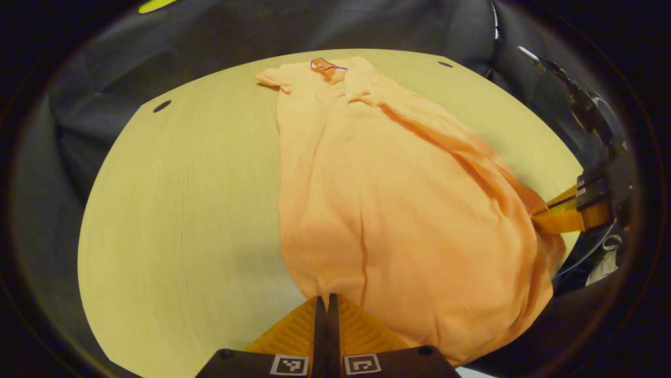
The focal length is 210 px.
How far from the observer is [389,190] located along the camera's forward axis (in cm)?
20.0

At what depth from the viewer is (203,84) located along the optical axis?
0.43m

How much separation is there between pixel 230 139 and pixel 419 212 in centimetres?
26.1

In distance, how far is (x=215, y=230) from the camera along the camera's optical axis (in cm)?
17.7

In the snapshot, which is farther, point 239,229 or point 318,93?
point 318,93

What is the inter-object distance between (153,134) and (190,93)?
18.7cm

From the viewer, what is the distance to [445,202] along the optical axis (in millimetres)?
193

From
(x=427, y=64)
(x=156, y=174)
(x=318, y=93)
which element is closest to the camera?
(x=156, y=174)

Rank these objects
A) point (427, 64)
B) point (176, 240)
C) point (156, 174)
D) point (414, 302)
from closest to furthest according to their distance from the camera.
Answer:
point (414, 302), point (176, 240), point (156, 174), point (427, 64)

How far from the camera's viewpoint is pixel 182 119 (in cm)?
31.2

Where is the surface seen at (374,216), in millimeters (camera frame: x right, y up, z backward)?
(34, -27, -180)

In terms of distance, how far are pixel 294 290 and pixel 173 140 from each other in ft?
1.10

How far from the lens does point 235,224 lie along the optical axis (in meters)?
0.18

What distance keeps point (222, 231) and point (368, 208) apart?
0.465ft

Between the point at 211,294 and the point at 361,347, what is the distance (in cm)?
14.1

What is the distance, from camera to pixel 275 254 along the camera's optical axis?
16.5 cm

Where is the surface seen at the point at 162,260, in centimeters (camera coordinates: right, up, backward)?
(-18.3, -8.1, -15.2)

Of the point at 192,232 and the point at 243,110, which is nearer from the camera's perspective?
the point at 192,232

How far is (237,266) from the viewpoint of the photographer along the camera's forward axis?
15.6 centimetres

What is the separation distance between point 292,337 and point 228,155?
241mm

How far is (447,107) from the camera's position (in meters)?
0.33

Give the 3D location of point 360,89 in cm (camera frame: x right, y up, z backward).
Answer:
(4.3, 18.8, -30.8)
